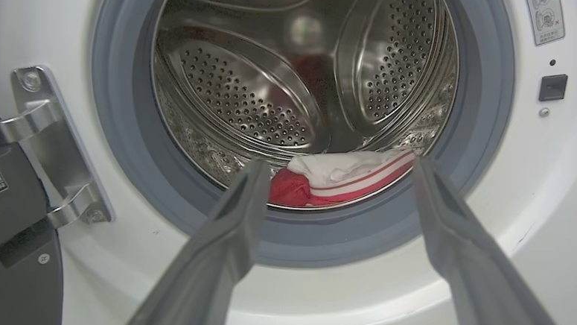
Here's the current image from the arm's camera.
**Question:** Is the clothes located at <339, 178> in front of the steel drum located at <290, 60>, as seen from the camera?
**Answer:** Yes

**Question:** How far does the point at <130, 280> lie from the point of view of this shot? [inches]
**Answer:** 15.4 in

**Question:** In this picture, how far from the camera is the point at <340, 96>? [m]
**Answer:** 0.699 m

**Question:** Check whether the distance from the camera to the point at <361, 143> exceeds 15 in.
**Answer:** Yes

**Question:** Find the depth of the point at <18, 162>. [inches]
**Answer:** 11.3 in

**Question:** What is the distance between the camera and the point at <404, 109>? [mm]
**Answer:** 707 mm

